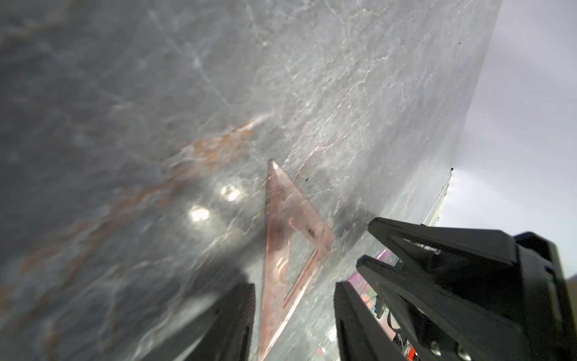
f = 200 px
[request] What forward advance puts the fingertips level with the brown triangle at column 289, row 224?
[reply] about 2.0 cm
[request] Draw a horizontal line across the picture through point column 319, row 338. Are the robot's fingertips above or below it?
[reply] above
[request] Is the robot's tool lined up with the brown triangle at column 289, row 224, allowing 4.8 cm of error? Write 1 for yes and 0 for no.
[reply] 1
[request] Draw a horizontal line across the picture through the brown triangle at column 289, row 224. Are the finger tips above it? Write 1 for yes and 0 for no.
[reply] 0
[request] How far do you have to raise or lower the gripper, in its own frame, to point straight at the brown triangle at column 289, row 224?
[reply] up 2.1 cm
